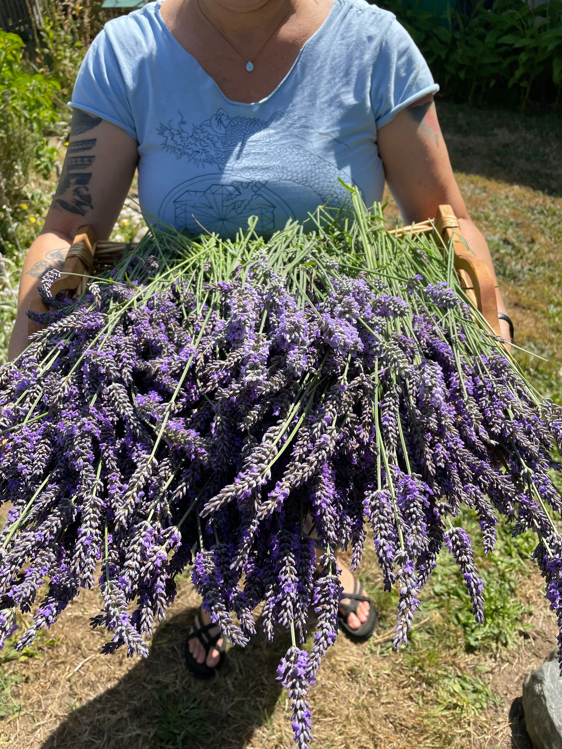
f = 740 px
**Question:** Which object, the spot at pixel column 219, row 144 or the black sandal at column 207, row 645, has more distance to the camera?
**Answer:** black sandal at column 207, row 645

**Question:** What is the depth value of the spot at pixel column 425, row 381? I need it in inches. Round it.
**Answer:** 38

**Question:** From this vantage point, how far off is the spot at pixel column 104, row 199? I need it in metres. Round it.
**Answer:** 1.42

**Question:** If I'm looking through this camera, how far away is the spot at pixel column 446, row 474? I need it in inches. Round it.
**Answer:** 40

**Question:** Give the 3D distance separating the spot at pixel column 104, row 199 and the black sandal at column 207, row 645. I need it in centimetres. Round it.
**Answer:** 102

